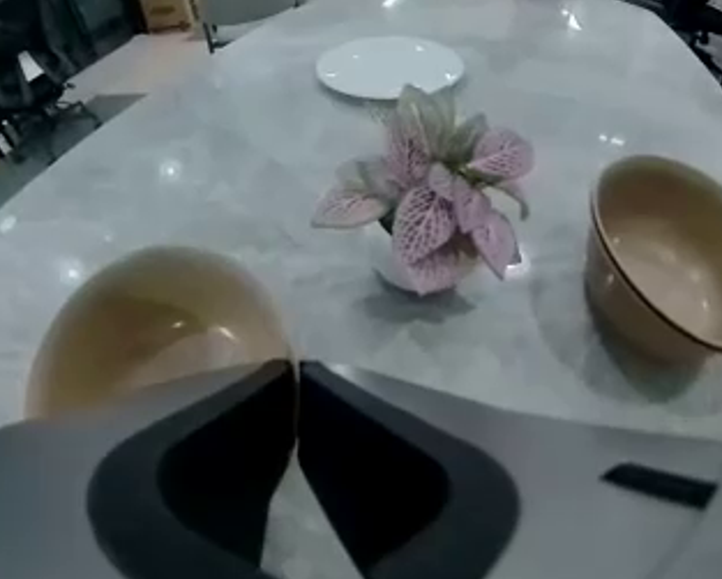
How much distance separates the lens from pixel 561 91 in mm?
300

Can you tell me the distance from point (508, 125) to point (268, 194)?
207 millimetres

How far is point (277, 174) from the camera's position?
240mm

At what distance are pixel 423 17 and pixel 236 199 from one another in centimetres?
42.8

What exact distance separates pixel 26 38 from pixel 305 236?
7.170 feet

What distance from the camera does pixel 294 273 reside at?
0.197 meters

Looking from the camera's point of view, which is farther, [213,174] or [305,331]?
[213,174]

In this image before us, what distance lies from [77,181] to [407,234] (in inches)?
12.05

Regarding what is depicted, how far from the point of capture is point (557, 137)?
0.260 metres

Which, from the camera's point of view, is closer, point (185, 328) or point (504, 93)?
point (185, 328)

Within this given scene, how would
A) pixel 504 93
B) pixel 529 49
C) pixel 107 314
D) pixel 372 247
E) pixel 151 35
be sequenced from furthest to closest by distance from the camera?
1. pixel 151 35
2. pixel 529 49
3. pixel 504 93
4. pixel 372 247
5. pixel 107 314

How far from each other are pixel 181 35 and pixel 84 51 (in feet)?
3.354

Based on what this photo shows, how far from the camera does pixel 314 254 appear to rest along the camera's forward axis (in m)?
0.204

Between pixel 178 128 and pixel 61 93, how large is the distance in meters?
2.013

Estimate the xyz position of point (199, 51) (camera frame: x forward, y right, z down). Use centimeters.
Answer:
(218.4, -128.5, -191.7)

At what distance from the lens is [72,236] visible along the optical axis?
209mm

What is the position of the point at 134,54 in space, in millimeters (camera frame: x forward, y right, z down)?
(2292, -2082, -2137)

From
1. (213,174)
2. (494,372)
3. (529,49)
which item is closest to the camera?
(494,372)

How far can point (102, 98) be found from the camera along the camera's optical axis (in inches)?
72.30

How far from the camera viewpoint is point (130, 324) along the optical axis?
130mm

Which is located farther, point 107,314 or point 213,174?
point 213,174

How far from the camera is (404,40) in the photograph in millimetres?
345

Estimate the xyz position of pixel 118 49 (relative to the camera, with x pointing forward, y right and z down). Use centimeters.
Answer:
(241.8, -244.2, -237.3)
